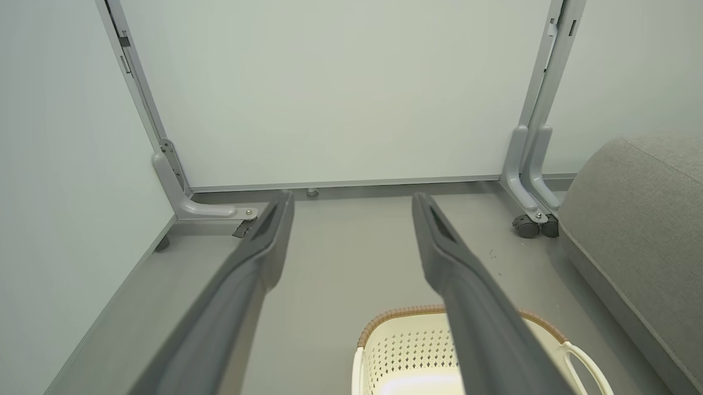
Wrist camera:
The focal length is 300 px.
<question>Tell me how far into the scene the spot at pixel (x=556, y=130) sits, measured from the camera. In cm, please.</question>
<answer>~82.6 centimetres</answer>
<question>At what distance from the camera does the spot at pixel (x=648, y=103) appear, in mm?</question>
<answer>~791 millimetres</answer>
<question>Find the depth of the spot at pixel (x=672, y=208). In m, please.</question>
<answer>~0.434 metres</answer>
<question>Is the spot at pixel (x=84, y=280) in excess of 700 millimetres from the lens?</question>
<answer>no</answer>
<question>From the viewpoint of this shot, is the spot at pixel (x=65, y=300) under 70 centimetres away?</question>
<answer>yes</answer>
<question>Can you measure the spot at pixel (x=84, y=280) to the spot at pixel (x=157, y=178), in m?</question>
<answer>~0.270 metres</answer>
